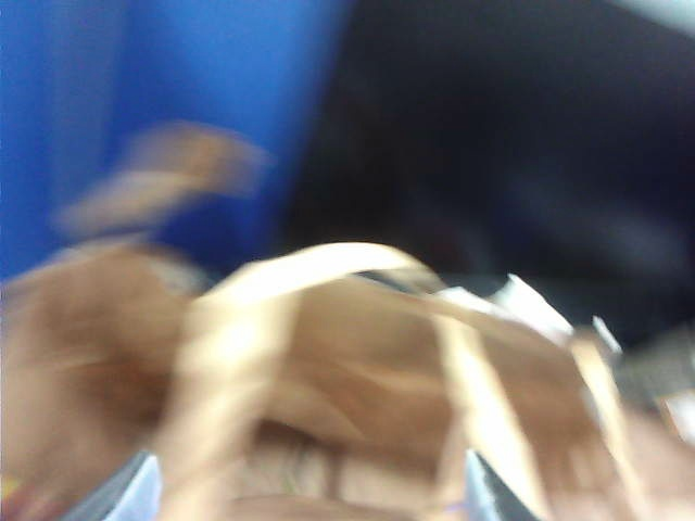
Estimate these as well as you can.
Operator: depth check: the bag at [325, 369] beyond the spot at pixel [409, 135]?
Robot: No.
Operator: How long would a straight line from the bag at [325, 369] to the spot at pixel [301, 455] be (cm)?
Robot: 16.5
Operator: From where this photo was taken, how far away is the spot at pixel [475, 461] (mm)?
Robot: 92
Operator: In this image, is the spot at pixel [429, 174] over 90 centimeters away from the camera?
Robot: No.
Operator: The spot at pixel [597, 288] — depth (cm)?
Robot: 64.6
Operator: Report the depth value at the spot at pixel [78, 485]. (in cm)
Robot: 32.6
